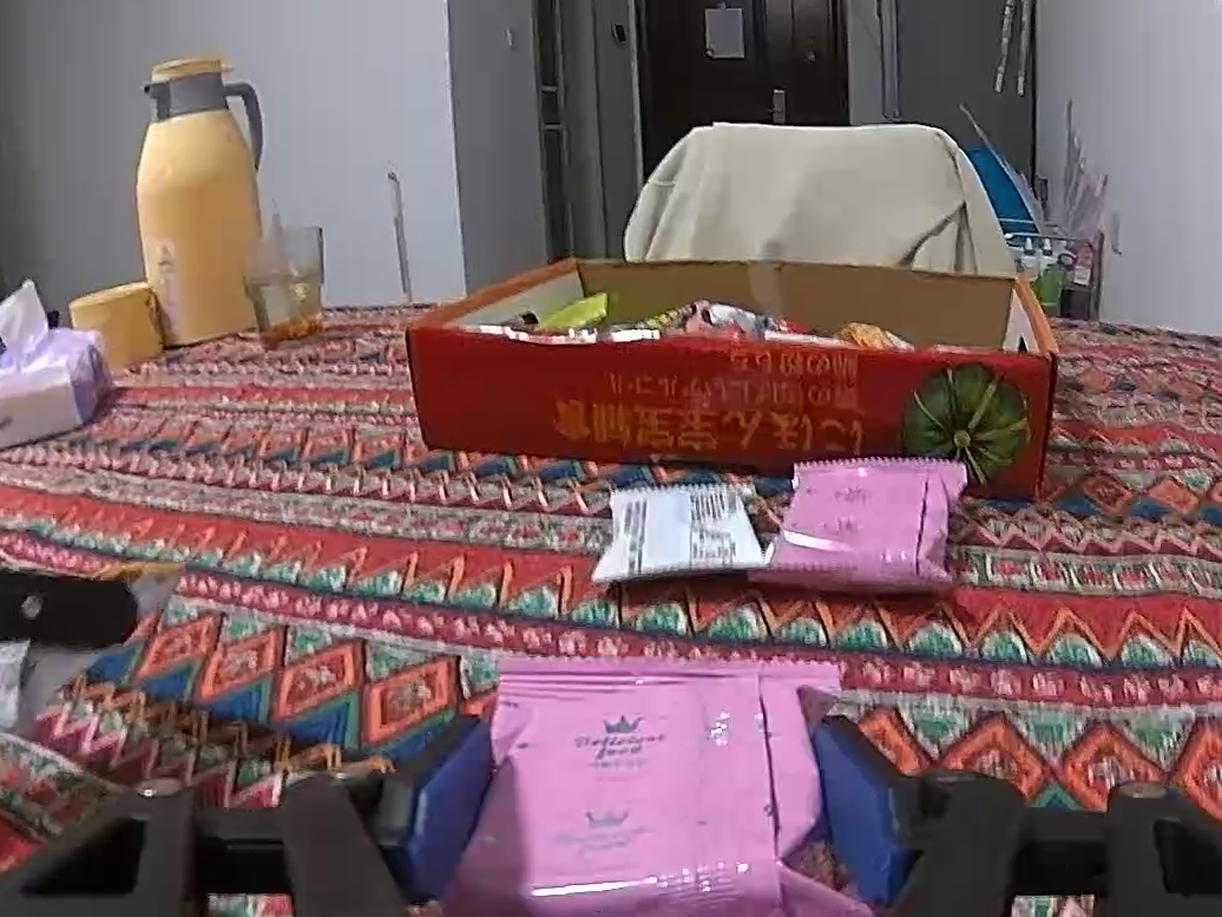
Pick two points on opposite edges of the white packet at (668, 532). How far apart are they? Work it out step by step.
Actual size ≈ 5.5 cm
Endpoints: (609, 538), (751, 524)
Size in pixels = sqrt((751 - 609)^2 + (538 - 524)^2) = 143 px
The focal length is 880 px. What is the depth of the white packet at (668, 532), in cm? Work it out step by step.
Distance from the camera = focal length * actual size / size in pixels = 880 * 5.5 / 143 = 33.8 cm
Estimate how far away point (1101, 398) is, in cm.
50.9
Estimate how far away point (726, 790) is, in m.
0.126
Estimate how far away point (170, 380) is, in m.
0.671
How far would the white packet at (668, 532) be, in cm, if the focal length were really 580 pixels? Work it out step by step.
Distance from the camera = focal length * actual size / size in pixels = 580 * 5.5 / 143 = 22.3 cm
